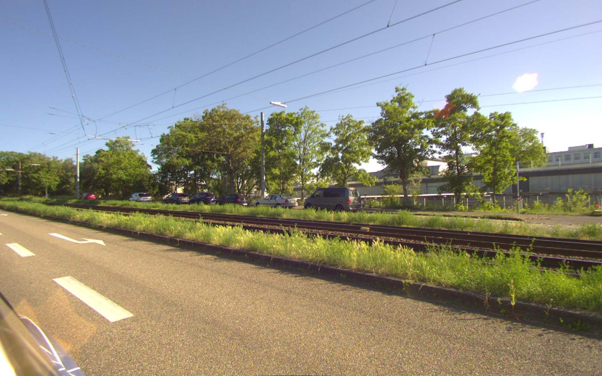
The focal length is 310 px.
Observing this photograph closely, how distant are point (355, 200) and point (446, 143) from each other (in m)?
10.6

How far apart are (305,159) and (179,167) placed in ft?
70.3

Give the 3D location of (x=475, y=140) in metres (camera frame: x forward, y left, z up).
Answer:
(24.51, -14.05, 3.56)

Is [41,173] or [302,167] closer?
[302,167]

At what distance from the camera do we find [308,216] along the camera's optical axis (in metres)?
16.1

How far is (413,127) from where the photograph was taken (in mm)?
24388

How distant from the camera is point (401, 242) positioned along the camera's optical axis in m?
8.47

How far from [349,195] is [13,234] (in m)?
18.5

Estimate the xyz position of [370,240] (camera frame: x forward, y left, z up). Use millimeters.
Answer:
(9107, -2145, -1523)

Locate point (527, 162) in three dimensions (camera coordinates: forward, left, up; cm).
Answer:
(7872, -5829, 597)

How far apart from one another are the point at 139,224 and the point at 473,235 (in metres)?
11.4

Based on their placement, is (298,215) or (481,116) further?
(481,116)

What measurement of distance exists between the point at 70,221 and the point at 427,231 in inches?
649

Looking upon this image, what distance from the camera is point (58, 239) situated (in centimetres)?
1044

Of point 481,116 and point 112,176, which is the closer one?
point 481,116

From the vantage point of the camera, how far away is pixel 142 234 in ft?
33.3

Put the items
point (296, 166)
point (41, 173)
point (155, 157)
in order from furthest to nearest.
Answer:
point (41, 173)
point (155, 157)
point (296, 166)

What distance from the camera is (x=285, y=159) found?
40.1m

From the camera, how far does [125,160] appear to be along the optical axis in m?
64.4

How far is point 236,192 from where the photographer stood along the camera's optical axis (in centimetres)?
4947

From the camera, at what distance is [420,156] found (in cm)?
2458

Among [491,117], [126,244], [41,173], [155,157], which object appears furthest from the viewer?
[41,173]

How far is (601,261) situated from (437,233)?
4.60 meters
